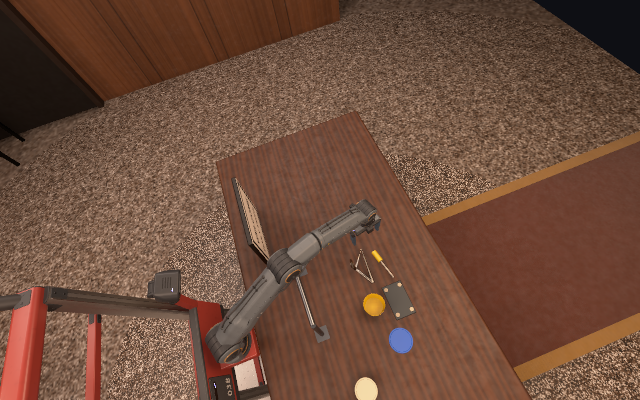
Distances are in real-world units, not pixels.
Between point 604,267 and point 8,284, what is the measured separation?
466.0 centimetres

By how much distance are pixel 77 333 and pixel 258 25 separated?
138.25 inches

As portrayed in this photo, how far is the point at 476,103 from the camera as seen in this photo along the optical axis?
298.9 cm

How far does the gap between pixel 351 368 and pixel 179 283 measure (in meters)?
0.809

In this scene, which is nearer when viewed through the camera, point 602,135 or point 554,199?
point 554,199

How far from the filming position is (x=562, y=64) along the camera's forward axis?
3094 mm

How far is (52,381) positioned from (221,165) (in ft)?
6.593

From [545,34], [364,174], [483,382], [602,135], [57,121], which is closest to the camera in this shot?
[483,382]

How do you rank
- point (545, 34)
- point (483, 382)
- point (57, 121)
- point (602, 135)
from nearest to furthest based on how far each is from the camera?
point (483, 382) < point (602, 135) < point (545, 34) < point (57, 121)

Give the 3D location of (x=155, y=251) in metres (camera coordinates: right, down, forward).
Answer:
(-1.401, 0.439, 2.643)

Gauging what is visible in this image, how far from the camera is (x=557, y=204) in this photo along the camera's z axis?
2.376 meters

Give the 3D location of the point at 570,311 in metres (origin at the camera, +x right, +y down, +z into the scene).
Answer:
(1.626, 0.724, 2.014)

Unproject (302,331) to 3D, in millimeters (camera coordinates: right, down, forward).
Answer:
(-82, 613, 1446)

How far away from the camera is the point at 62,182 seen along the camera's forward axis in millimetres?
3175

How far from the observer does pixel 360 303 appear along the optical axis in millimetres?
1474

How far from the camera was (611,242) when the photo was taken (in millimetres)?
2191

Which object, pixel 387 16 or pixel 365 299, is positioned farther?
pixel 387 16

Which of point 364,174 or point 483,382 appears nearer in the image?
point 483,382

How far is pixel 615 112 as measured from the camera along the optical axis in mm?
2738

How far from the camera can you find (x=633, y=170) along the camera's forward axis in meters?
2.433

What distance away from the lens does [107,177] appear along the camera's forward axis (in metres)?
3.129

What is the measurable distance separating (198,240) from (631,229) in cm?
329.0

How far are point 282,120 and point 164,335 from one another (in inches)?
85.69
